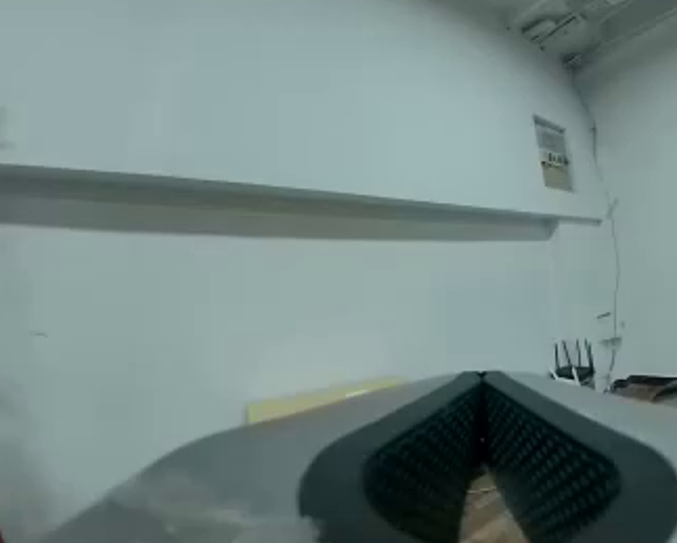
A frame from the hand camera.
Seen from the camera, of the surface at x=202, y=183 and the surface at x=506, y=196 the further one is the surface at x=506, y=196.
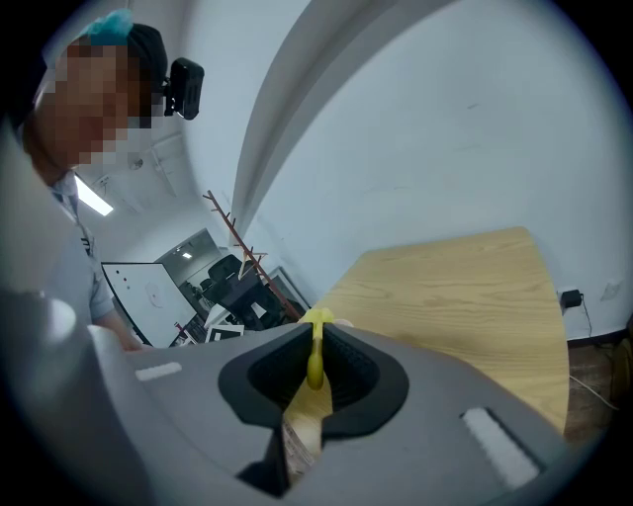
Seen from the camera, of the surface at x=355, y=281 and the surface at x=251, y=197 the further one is the surface at x=251, y=197.
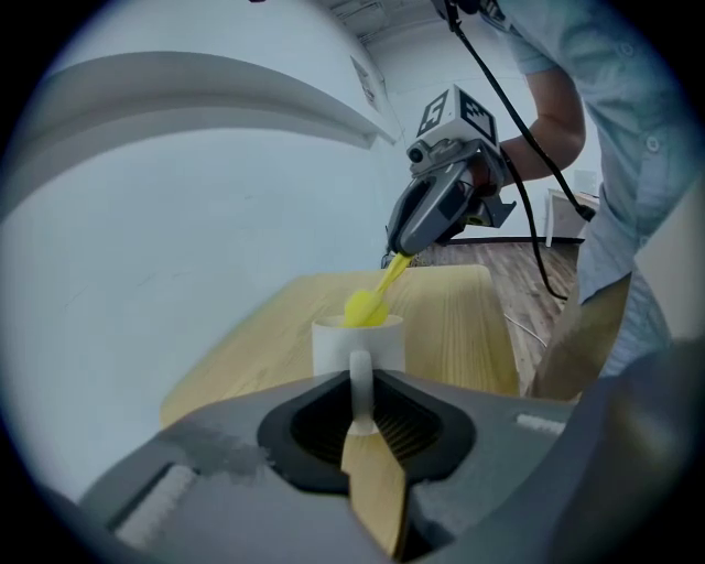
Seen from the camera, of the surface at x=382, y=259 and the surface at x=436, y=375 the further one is the surface at x=382, y=259.
